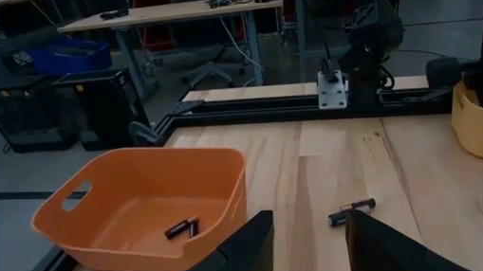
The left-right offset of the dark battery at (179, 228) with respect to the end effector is 0.130 m to the left.
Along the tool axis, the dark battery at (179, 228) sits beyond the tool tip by 0.224 m.
